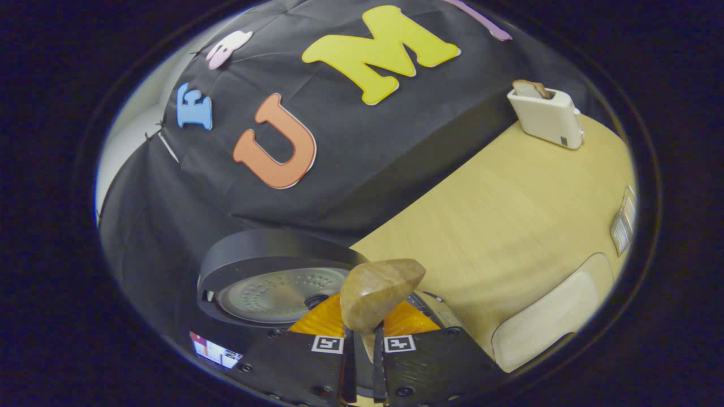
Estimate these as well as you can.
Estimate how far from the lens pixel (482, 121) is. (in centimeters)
40.8 cm
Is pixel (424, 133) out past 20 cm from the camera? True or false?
True
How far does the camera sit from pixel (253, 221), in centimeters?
74.8 cm
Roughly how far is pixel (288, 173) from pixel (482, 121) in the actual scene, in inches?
26.5 in
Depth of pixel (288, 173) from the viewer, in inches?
23.0 in
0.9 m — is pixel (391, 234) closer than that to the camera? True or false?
True
